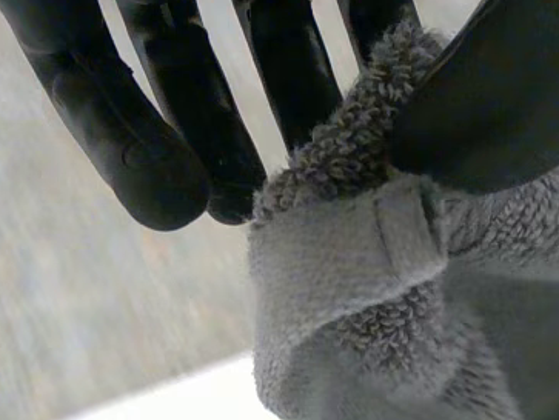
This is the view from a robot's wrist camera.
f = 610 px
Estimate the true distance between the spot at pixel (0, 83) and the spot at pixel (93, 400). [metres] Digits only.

0.342

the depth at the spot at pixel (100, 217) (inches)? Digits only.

25.6

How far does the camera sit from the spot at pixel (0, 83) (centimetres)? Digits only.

62.9

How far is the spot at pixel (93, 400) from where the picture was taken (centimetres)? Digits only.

66.8

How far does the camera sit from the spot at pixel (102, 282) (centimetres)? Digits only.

65.7

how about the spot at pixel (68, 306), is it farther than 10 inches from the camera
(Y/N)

Y

